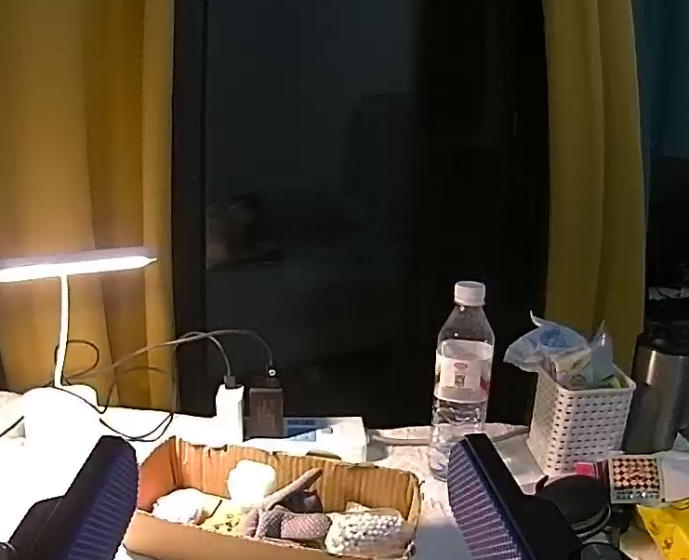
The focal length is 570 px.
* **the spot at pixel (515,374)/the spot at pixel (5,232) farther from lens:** The spot at pixel (515,374).
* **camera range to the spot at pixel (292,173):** 105 cm.
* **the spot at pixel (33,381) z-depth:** 74 cm.
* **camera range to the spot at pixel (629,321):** 119 cm.
